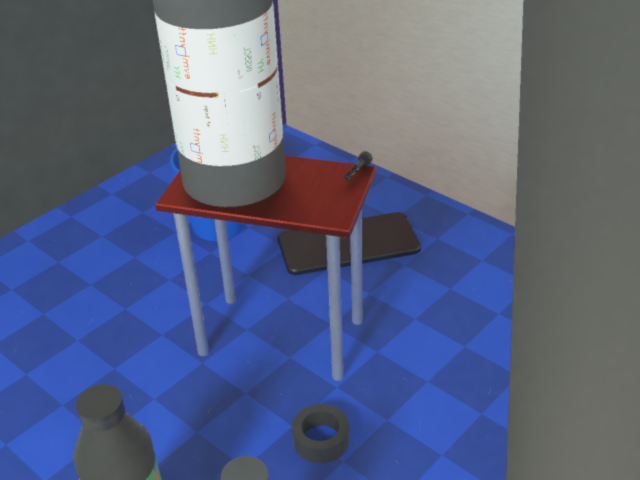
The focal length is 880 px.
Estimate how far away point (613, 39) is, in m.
0.18
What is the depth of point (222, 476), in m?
0.56
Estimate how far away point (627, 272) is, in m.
0.22
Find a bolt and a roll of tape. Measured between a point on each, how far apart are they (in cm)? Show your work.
Bolt: pixel (363, 161), depth ≈ 74.9 cm
Roll of tape: pixel (325, 447), depth ≈ 72.0 cm
Difference in the image plane ≈ 23.9 cm
Depth difference = 74.9 - 72.0 = 2.9 cm
Total distance = √(difference in the image plane² + depth difference²) = √(23.9² + 2.9²) = 24.1 cm
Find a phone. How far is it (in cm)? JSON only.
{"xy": [376, 244], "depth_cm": 94.4}
